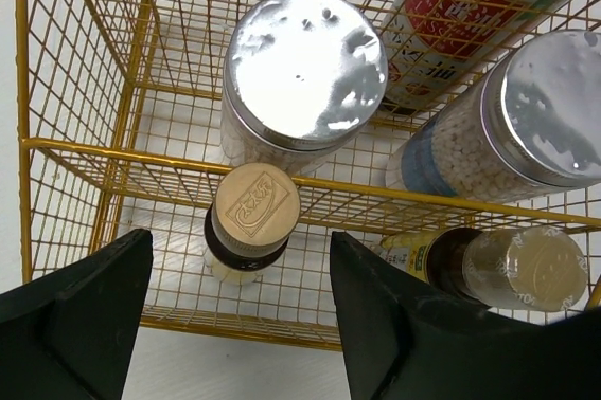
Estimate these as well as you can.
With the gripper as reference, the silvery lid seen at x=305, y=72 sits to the right.
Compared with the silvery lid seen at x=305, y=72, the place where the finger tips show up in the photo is lower.
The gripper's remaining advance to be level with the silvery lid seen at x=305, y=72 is 4.2 centimetres.
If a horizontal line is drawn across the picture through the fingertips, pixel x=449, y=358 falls below it.
